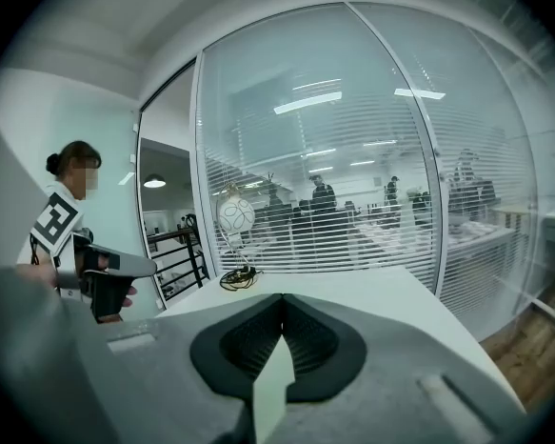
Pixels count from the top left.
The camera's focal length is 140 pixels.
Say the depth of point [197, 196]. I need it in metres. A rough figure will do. about 0.68 m
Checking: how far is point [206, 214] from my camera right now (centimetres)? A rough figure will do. about 69 cm
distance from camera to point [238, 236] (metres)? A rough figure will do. about 0.66 m
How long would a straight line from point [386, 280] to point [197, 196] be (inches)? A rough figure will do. about 34 in
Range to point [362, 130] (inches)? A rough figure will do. about 17 in
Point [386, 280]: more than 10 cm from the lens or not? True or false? true
